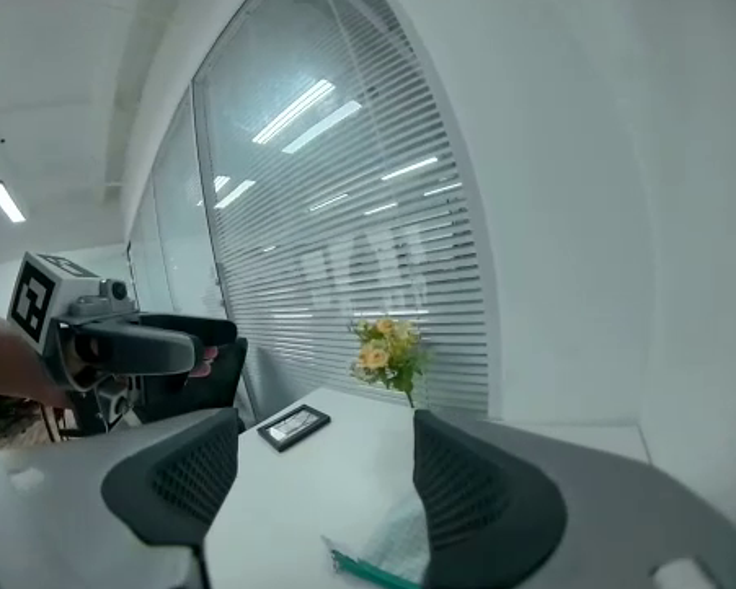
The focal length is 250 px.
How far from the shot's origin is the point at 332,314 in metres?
0.725

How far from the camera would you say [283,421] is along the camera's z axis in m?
0.582

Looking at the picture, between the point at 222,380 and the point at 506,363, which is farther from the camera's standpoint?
the point at 222,380

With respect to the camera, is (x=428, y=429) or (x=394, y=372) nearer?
(x=428, y=429)

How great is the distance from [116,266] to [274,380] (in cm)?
441.5

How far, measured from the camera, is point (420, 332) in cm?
58.3

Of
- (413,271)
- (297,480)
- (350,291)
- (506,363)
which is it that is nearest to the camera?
(297,480)

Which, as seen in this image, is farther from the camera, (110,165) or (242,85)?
(110,165)

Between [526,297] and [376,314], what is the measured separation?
347 mm

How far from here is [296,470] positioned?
416 mm

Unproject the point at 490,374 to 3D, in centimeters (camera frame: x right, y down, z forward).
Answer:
(26.1, 16.7, 50.0)

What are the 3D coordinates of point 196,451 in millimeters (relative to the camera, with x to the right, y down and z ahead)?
(-51, 50, 57)

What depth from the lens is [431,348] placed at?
574 millimetres

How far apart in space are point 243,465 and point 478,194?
0.727m

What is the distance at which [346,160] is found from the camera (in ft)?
1.913

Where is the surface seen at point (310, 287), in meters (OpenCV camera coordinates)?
(-0.176, -0.020, 0.748)

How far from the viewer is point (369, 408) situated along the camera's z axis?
626 millimetres

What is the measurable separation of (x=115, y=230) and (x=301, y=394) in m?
4.706

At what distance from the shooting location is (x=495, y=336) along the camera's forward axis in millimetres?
484

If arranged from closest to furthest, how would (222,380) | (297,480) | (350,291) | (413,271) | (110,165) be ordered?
1. (297,480)
2. (413,271)
3. (350,291)
4. (222,380)
5. (110,165)

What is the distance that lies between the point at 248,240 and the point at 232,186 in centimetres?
25.7

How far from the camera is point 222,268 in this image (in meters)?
1.028

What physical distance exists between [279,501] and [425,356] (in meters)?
0.428
